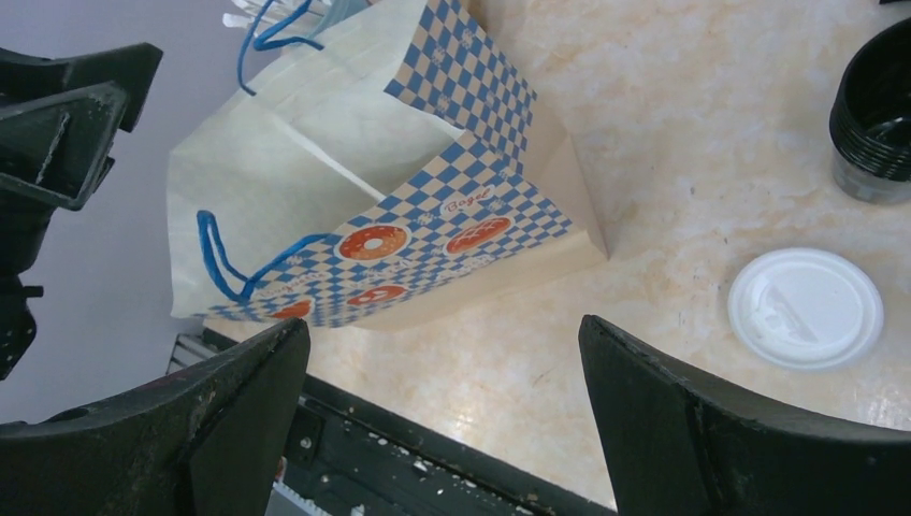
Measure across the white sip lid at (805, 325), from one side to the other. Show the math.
Physical size ~ 9.1 cm
Edges: (805, 248), (805, 370)
Size in the image = 370 - 248 = 122 px
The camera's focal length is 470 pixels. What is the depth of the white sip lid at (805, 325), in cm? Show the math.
Depth = focal length * physical size / size in the image = 470 * 9.1 / 122 = 35.1 cm
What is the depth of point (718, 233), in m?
0.416
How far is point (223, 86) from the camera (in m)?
0.832
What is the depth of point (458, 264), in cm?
38.5
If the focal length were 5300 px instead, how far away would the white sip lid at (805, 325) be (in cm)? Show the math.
Depth = focal length * physical size / size in the image = 5300 * 9.1 / 122 = 395.3 cm
